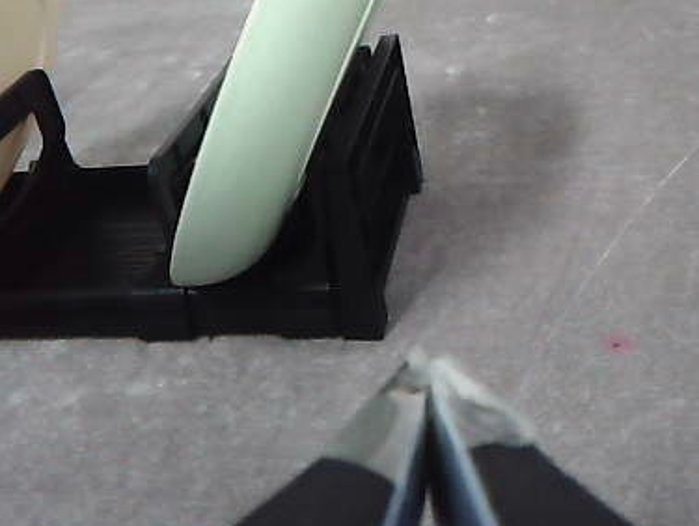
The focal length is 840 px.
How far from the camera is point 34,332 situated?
1.209 ft

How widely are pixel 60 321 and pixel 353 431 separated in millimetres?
283

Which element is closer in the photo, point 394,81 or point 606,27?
point 394,81

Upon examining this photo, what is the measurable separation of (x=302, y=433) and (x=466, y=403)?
19.0 centimetres

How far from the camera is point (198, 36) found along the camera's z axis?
64.5cm

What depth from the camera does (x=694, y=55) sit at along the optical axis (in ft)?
1.547

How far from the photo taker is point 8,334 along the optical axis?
1.220ft

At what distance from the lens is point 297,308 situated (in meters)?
0.330

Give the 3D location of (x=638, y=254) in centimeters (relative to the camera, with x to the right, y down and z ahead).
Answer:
(11.9, -0.3, 33.7)

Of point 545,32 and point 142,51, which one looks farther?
point 142,51

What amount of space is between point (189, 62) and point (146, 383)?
332 mm

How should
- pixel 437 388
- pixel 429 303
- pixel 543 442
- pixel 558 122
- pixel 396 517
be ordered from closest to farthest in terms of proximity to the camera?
pixel 396 517, pixel 437 388, pixel 543 442, pixel 429 303, pixel 558 122

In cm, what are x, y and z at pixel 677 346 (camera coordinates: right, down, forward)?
(11.7, 3.0, 29.2)

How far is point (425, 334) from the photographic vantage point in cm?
32.4

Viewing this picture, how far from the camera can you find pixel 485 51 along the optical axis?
53.1 cm

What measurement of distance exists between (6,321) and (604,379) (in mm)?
244

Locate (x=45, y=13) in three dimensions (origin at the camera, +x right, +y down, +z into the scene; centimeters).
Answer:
(-14.0, -11.6, 40.1)

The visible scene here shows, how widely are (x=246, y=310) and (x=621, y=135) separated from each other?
212 mm

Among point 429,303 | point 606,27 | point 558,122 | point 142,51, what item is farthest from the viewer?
point 142,51

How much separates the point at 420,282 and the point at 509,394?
7.6 centimetres

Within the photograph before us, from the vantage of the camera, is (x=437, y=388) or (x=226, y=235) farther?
(x=226, y=235)

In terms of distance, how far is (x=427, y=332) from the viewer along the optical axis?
1.066ft

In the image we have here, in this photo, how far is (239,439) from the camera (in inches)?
11.84
